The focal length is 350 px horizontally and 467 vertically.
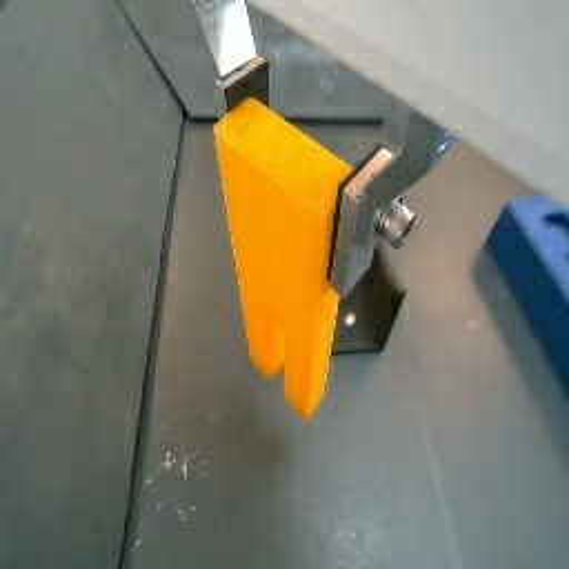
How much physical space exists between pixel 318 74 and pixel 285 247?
16.60 inches

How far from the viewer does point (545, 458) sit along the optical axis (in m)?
0.294

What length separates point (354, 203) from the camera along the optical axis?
109 mm

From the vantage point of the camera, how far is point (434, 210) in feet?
1.412

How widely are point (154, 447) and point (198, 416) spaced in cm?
4.1

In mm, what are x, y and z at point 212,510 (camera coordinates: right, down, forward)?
(-52, 133, 271)

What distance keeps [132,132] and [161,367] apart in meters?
0.221

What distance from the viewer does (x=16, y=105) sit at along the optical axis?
306 millimetres

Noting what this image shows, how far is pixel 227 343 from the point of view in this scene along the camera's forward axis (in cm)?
33.9

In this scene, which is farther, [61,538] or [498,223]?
[498,223]

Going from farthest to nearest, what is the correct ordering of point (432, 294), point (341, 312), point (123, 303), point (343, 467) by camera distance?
point (432, 294) → point (341, 312) → point (123, 303) → point (343, 467)

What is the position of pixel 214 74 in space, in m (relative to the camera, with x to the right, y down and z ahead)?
(-0.091, -0.226, 0.495)

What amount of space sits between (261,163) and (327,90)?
42.1 centimetres

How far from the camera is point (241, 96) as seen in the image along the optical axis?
0.142 meters

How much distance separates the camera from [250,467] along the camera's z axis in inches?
11.26

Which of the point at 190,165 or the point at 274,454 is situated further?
the point at 190,165

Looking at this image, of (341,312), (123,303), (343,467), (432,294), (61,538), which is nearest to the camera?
(61,538)

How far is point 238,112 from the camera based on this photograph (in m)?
0.140

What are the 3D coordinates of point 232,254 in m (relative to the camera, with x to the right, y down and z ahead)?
(-0.052, -0.025, 0.391)

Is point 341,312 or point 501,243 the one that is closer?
point 341,312

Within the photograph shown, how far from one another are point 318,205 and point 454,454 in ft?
0.844

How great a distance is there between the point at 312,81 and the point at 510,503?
440 millimetres

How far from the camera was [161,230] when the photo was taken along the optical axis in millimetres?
388
